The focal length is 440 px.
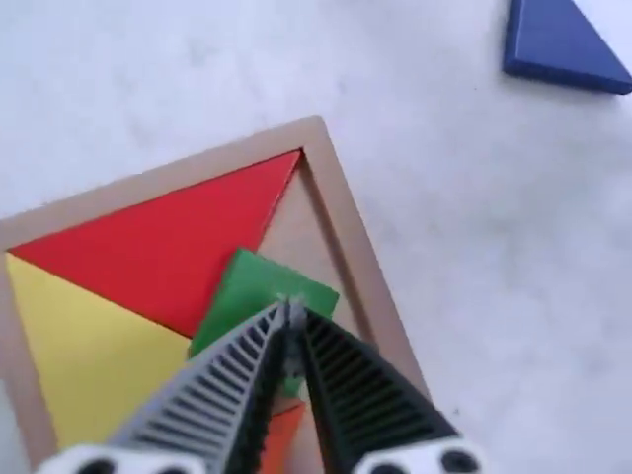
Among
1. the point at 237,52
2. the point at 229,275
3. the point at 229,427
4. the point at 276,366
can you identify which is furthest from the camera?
the point at 237,52

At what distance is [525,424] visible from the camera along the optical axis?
0.480 ft

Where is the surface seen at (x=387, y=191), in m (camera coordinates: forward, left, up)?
(0.153, -0.024, 0.016)

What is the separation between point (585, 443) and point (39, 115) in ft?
0.69

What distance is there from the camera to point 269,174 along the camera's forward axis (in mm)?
142

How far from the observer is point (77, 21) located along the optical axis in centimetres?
15.4

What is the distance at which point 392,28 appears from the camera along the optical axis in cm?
16.0

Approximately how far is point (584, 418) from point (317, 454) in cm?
8.9

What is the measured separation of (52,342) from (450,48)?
16.3 cm

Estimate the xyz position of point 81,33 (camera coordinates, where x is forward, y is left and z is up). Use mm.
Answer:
(153, 81, 70)

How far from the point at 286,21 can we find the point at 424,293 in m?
0.11

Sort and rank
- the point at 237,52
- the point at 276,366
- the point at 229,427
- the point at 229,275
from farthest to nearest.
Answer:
1. the point at 237,52
2. the point at 229,275
3. the point at 276,366
4. the point at 229,427

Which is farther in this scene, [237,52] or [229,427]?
[237,52]

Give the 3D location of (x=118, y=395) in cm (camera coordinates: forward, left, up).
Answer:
(13.2, 5.8, -4.7)

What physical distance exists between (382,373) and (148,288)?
7.7 centimetres

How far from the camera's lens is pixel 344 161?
0.15 meters

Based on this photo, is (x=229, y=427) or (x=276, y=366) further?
(x=276, y=366)

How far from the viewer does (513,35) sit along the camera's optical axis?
0.16 metres

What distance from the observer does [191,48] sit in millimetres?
155

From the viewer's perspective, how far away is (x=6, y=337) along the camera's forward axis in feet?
0.44

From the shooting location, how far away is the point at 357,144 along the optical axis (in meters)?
0.15

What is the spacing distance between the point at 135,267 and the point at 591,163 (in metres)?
0.16

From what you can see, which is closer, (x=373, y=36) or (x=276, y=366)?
(x=276, y=366)
